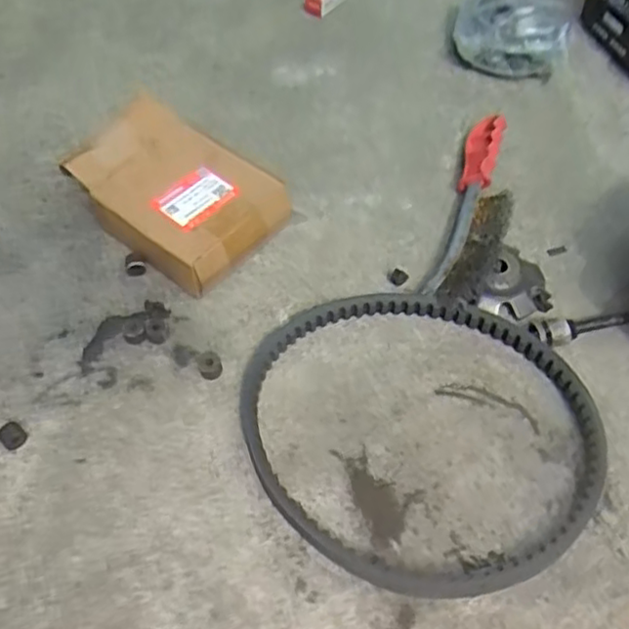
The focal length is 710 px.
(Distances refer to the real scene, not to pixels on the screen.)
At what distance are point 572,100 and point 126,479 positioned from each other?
22.43 inches

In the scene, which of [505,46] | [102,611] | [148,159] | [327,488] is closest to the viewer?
[102,611]

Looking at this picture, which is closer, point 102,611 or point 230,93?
point 102,611

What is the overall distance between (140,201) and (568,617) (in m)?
0.439

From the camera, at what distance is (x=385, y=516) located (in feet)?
1.617

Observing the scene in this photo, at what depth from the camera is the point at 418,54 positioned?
2.520ft

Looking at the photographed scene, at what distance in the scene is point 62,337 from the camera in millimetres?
571

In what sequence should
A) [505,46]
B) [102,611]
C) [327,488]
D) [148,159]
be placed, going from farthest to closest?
[505,46] > [148,159] > [327,488] > [102,611]

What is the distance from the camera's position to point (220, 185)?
60.7cm

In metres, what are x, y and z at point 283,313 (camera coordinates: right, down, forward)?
(-0.026, -0.001, 0.589)

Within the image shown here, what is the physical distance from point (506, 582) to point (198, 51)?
2.080 feet

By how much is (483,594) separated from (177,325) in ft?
0.988

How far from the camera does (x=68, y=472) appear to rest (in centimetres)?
50.9

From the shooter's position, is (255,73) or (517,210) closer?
(517,210)

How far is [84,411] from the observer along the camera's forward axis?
53.4 centimetres

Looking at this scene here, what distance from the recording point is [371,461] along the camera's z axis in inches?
20.25

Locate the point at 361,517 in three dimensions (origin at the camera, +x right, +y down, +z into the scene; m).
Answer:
(0.032, 0.139, 0.493)

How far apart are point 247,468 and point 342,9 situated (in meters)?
0.584

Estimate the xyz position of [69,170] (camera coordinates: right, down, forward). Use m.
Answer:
(-0.214, -0.126, 0.608)

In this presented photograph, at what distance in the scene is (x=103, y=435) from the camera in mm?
525

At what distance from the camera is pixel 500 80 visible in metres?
0.741

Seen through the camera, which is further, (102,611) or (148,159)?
(148,159)

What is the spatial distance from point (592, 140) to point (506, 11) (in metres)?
0.162
